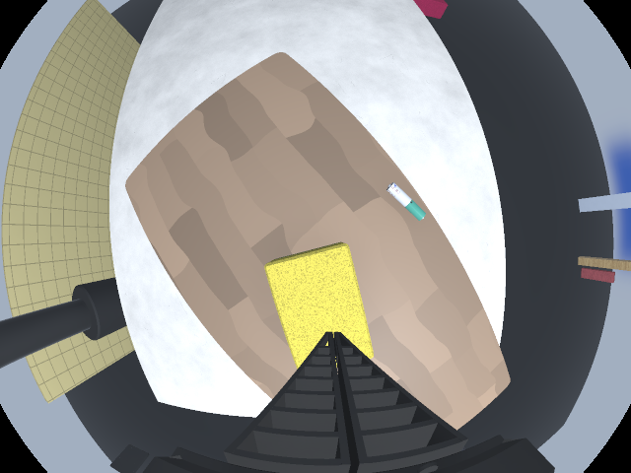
Depth to the sponge at (318, 299), please. [cm] 17.1
Please report the distance between the lens and the battery at (406, 201). [cm] 19.3
Tell me the distance from the viewpoint to pixel (475, 103). [cm] 110.5
From the camera's point of view, how much farther is pixel (178, 435) than pixel (147, 300) (cm)? 94.4
how far away is pixel (274, 291) from the camera in this shot
[cm] 17.1
I'm wondering how far the sponge at (318, 299) is from the battery at (406, 201). [cm] 11.8
Compute the norm of the vector from pixel (509, 79) to pixel (147, 300). [cm] 263.6
